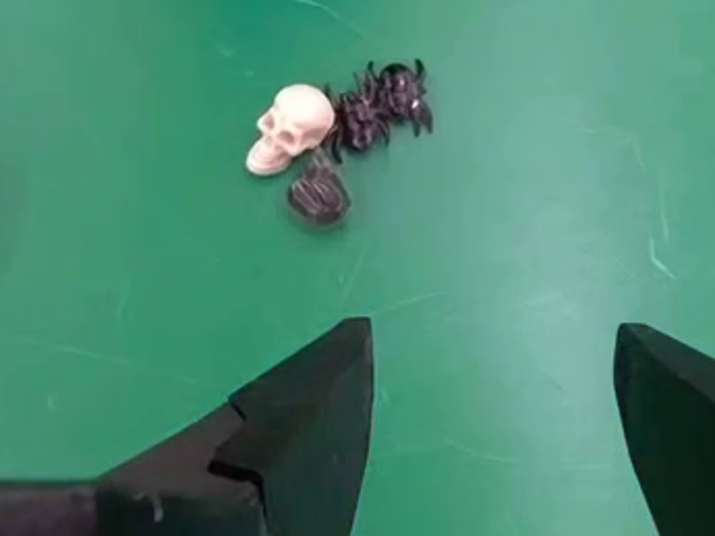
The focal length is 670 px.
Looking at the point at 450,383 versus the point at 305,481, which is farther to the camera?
the point at 450,383

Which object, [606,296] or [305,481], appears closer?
[305,481]

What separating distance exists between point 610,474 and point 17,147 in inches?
8.90

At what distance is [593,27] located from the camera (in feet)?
0.821

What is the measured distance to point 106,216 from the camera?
9.27 inches

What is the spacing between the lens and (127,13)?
9.95 inches

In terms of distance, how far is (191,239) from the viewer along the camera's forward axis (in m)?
0.233

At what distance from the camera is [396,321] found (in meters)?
0.226

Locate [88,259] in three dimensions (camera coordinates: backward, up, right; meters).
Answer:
(-0.232, 0.003, -0.087)

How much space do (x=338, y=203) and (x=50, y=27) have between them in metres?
0.126

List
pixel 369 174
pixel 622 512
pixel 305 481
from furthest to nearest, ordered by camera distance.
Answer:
1. pixel 369 174
2. pixel 622 512
3. pixel 305 481

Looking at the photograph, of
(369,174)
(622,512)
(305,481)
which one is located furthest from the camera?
(369,174)

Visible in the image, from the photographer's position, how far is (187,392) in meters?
0.222

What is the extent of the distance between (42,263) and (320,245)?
0.090m

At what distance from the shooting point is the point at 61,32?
25.1 cm

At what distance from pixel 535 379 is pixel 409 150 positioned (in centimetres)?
9.2

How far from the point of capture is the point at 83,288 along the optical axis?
0.754ft

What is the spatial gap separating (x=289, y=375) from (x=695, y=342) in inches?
7.30

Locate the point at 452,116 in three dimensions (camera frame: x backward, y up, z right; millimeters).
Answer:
(-243, 56, 35)

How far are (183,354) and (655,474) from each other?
0.168 metres

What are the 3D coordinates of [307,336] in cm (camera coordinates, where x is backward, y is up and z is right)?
(-22.5, -2.2, -1.5)

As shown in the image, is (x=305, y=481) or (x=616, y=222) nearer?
(x=305, y=481)

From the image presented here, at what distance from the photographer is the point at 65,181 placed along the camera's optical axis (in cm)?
23.8
